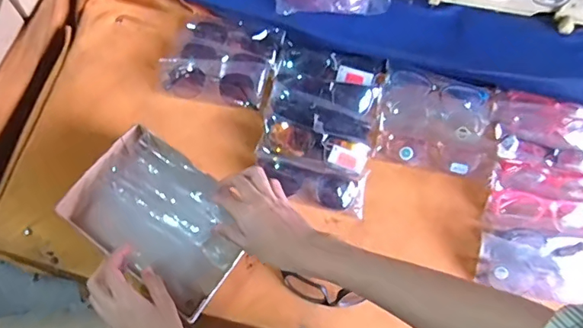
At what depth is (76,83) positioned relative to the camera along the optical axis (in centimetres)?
64.0

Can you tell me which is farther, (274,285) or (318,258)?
(274,285)

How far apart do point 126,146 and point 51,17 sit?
10.73 inches

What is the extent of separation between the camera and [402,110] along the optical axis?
688 mm

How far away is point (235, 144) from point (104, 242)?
0.724 ft

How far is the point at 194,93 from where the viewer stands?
0.658m

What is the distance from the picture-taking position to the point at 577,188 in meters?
0.652

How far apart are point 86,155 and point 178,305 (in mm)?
249

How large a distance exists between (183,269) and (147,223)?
0.071 metres

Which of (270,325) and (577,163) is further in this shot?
(577,163)

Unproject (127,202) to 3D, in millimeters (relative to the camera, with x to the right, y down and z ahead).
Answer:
(-198, 47, 552)

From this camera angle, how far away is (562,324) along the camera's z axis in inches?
13.14

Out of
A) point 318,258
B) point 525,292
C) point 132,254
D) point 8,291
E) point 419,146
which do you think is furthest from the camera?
point 8,291

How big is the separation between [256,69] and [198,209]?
0.222 m

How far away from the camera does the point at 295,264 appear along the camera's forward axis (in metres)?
0.458

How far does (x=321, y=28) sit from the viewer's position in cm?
67.8

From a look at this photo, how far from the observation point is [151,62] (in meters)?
0.672

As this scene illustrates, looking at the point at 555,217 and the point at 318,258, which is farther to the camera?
the point at 555,217

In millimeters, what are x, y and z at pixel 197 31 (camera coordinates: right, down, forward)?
(-144, -203, 704)

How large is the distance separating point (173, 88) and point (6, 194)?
26.4 cm

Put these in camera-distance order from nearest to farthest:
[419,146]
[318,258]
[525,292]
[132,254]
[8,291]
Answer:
1. [318,258]
2. [132,254]
3. [525,292]
4. [419,146]
5. [8,291]

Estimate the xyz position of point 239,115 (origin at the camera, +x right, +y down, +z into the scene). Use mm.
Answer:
(-75, -69, 668)

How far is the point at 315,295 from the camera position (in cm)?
57.0
